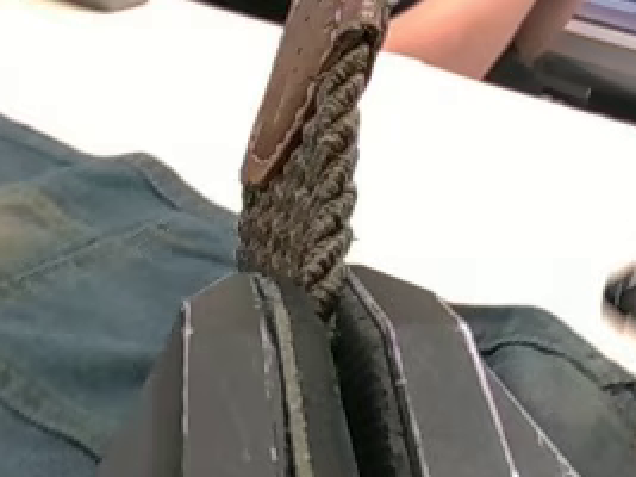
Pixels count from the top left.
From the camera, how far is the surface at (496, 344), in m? 0.357 m from the camera.
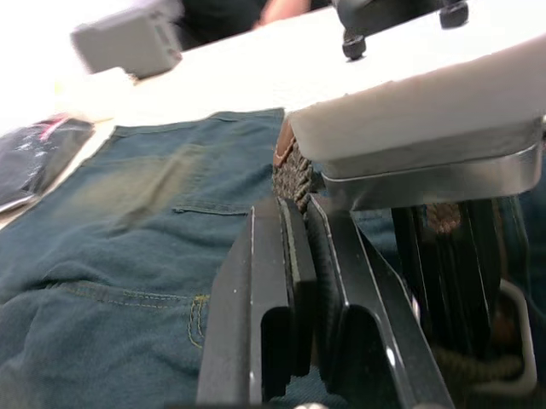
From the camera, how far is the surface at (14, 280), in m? 0.292 m from the camera.
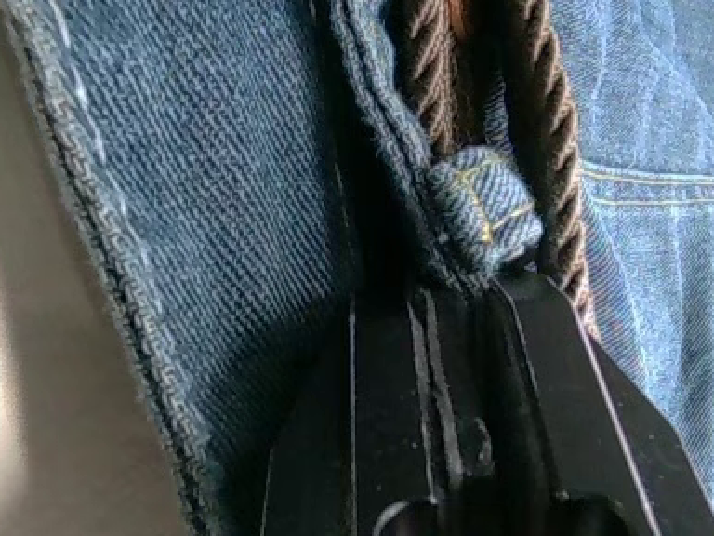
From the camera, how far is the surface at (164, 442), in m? 0.078 m from the camera.
